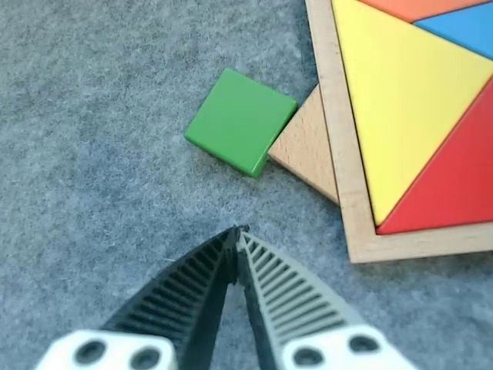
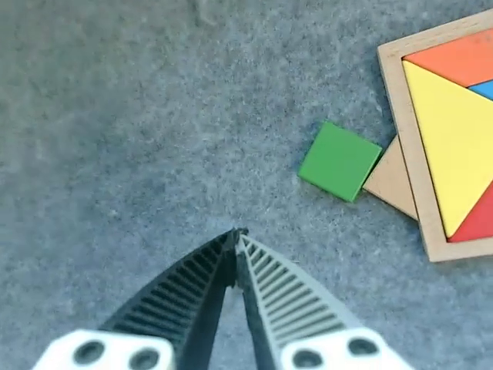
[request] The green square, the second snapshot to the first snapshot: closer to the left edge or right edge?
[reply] Left edge.
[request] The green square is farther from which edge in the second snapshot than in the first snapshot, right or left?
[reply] Left.
